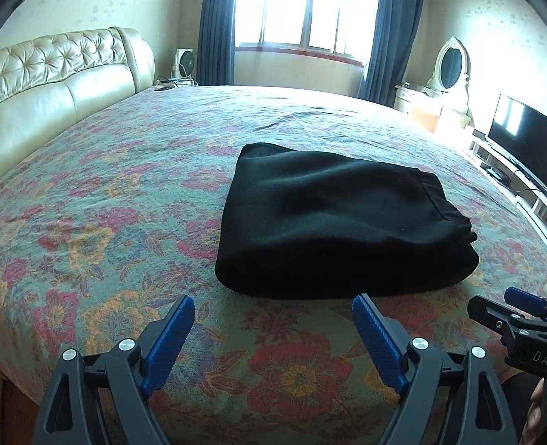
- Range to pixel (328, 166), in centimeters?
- 29.9 cm.
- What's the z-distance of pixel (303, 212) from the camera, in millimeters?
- 217 mm.
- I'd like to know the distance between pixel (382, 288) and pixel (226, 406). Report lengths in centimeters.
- 17.3 cm.
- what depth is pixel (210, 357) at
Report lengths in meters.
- 0.149 m.
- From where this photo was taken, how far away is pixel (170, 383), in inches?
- 5.1 in.
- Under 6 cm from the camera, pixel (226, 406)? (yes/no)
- No.
